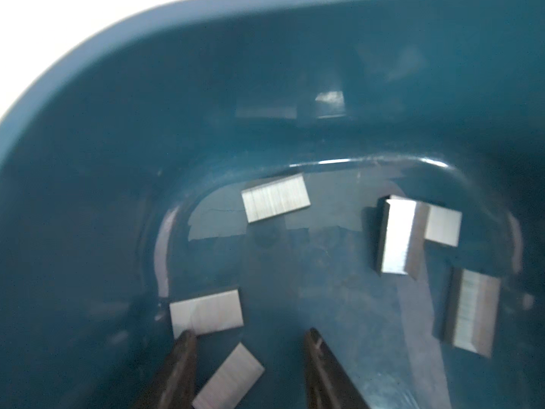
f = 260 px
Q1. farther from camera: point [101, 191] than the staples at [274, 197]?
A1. no

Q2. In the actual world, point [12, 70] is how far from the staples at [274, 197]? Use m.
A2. ~0.142 meters

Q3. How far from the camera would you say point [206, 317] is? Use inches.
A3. ~3.8 inches

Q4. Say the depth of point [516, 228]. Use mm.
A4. ~104 millimeters

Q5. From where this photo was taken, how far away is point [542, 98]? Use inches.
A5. ~2.9 inches

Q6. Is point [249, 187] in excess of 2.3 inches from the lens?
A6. yes

